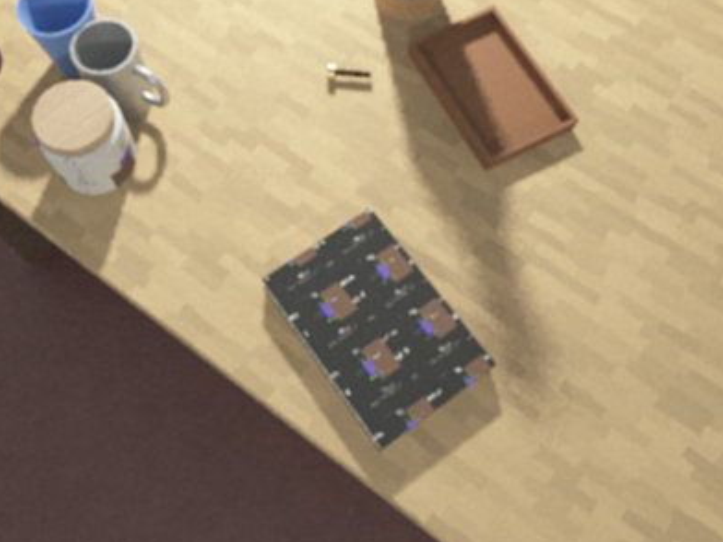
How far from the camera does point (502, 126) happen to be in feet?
2.629

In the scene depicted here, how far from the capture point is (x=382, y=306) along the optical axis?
70.6 centimetres

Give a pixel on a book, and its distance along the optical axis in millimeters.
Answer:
[377, 327], 699 millimeters

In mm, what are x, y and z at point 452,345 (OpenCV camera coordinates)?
(83, 68, 699)

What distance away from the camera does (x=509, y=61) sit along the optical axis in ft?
2.715

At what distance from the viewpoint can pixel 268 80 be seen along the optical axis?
2.647 ft

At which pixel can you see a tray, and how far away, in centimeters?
[491, 87], 81.6 centimeters

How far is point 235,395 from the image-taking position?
1.541 m

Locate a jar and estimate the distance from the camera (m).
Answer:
(83, 137), 0.666 m

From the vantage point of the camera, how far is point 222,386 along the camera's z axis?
1.545m

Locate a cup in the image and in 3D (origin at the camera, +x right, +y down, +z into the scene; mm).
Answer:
(56,13), at (-331, -279, 763)

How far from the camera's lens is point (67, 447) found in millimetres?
1486

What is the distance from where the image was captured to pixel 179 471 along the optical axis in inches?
58.56
